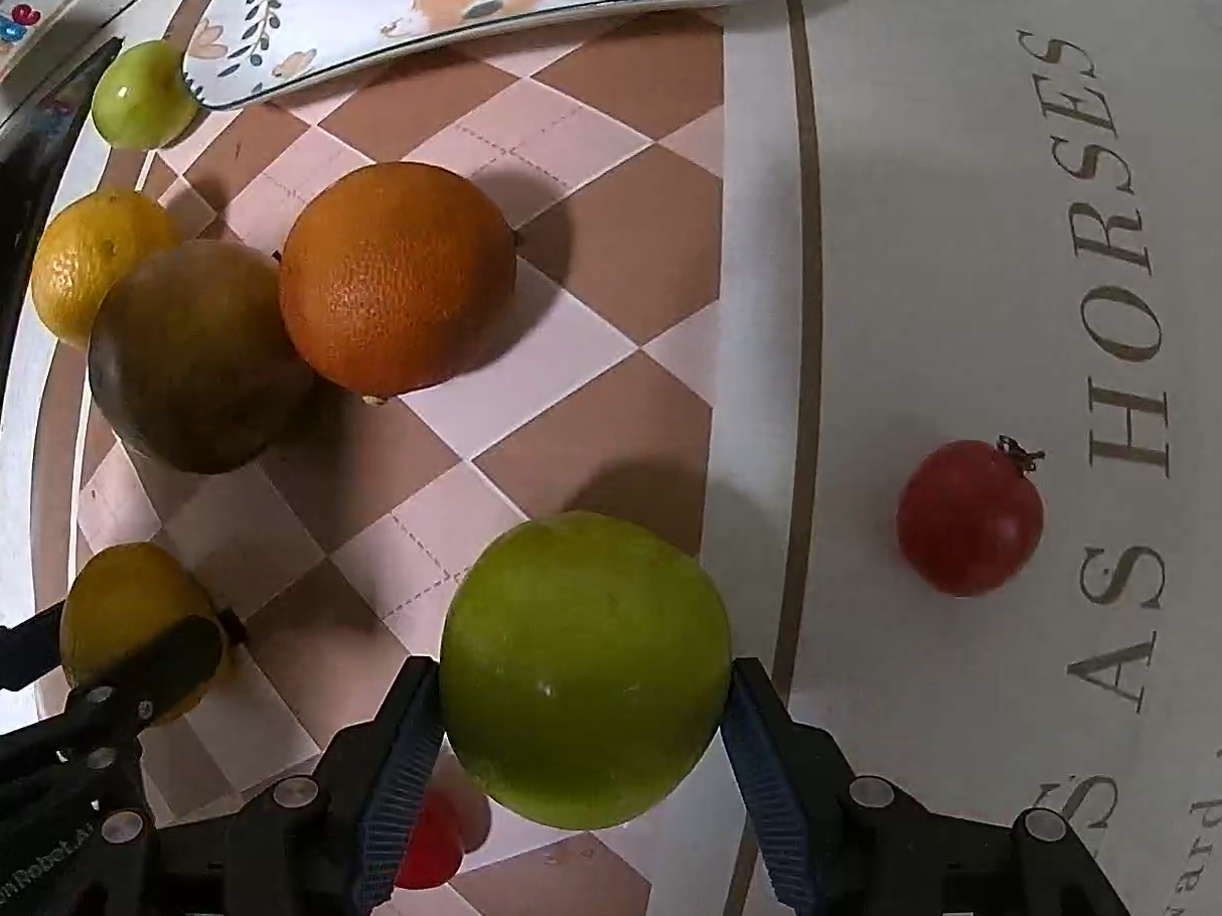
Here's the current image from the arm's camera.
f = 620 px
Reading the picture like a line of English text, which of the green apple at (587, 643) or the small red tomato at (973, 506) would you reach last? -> The small red tomato
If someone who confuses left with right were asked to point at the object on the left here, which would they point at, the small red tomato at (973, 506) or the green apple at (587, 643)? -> The small red tomato
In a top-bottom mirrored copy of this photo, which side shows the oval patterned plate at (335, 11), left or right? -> Left
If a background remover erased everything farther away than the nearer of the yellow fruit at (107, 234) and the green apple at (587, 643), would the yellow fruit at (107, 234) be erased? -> Yes
